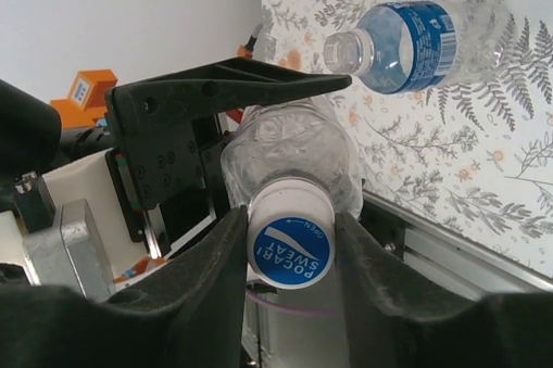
<question>The bottle at (407, 46) left of the gripper?
[A] Yes
[B] No</question>
<answer>[B] No</answer>
<question>Please estimate the fingertips' distance from the cap at (291, 211). Give it in cm.</question>
<answer>1.4 cm</answer>
<question>Along the gripper's pointing direction, would the bottle at (407, 46) lie beyond a 20 cm advance?
[A] No
[B] Yes</question>
<answer>[A] No</answer>
